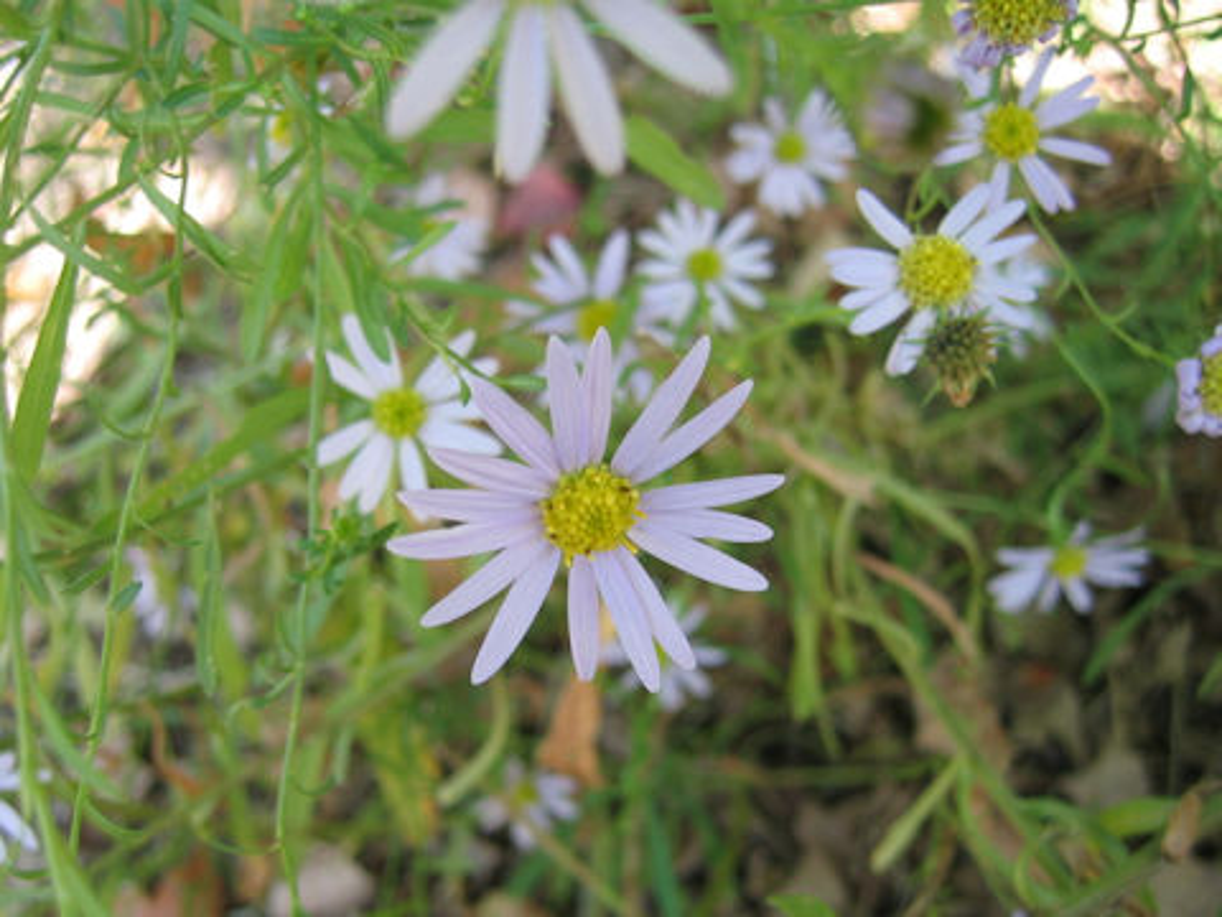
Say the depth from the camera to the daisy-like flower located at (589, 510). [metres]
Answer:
0.146 metres
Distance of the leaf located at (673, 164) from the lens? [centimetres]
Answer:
18.0 centimetres
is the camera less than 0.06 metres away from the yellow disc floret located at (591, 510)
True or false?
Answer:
False
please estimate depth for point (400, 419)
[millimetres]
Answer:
178 millimetres
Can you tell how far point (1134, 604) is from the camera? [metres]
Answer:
0.225 metres
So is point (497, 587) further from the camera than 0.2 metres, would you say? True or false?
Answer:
False
